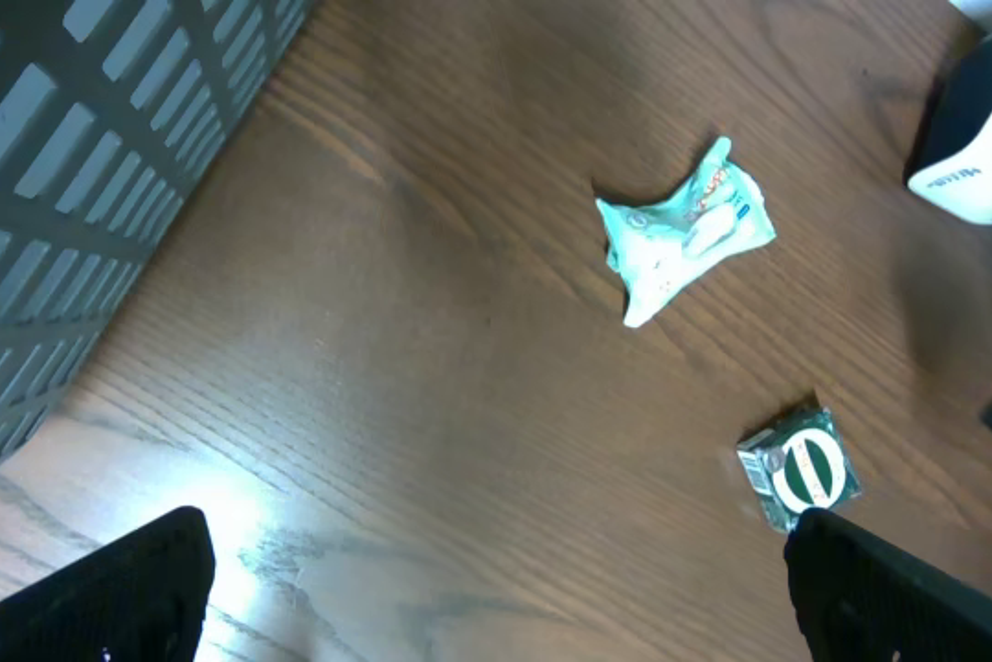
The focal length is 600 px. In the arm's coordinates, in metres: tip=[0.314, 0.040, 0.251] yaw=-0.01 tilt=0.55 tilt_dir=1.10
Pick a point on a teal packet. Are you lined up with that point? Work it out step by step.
Teal packet: at (676, 236)
Going straight down, the gripper lands at: (374, 403)
Gap right in the image ≈ 0.171 m
Gap up in the image ≈ 0.101 m
Image right, in the arm's axes = (cos(yaw), sin(yaw)) = (cos(-0.01), sin(-0.01)) = (1.000, -0.010)
Image up, in the arm's axes = (-sin(yaw), cos(yaw)) = (0.010, 1.000)
Move = gap right * image right + gap up * image up = 0.171 * (1.000, -0.010) + 0.101 * (0.010, 1.000) = (0.172, 0.099) m
Goal = tip + move = (0.314, 0.040) + (0.172, 0.099) = (0.486, 0.139) m
Length of the move = sqrt(0.172^2 + 0.099^2) = 0.198 m
Lined up (within 0.02 m)? 0.198 >= 0.02, so no
